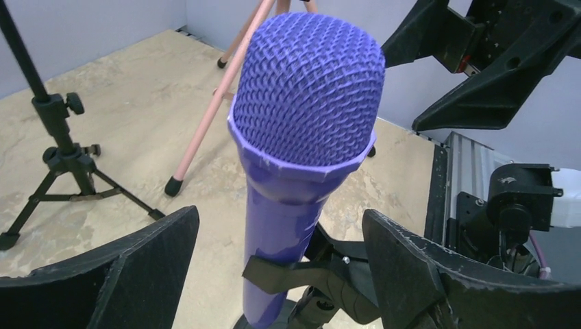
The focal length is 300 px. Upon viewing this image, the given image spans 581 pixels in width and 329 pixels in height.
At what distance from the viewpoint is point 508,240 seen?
1.314 feet

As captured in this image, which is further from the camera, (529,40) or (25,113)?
(25,113)

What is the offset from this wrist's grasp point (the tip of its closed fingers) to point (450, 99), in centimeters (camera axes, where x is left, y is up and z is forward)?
(-13.3, 7.8, 8.9)

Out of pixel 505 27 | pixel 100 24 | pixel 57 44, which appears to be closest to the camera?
pixel 505 27

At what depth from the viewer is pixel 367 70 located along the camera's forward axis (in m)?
0.08

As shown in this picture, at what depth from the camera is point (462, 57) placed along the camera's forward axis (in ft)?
0.93

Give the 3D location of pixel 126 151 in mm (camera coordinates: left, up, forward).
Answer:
(259, 23, 454)

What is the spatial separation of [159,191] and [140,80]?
0.28 meters

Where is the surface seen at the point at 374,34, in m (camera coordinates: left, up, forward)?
(-0.167, 0.273, 0.612)

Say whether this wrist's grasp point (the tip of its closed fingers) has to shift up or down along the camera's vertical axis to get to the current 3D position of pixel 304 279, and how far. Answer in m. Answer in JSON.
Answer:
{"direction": "down", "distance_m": 0.035}

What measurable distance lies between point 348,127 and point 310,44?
0.080 ft

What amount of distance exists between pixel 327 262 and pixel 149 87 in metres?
0.55

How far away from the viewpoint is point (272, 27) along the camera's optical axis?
8.4 cm

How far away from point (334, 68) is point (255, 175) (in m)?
0.04

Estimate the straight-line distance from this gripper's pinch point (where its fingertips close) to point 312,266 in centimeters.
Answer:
3.1

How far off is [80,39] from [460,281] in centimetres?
70.7

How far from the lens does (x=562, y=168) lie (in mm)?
375

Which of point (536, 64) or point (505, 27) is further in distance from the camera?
point (505, 27)

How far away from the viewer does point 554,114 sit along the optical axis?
574 mm

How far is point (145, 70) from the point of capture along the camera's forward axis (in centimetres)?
60.3

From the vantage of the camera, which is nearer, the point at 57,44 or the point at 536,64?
the point at 536,64

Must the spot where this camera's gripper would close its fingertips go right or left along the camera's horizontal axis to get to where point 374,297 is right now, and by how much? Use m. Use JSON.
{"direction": "right", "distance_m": 0.048}

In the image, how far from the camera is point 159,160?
0.46m

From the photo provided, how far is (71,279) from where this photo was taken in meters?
0.06

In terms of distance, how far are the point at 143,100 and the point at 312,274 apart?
0.52 m

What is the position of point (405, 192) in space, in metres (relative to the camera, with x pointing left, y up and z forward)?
(-0.198, -0.048, 0.525)

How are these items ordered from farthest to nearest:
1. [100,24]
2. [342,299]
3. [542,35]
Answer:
[100,24]
[542,35]
[342,299]
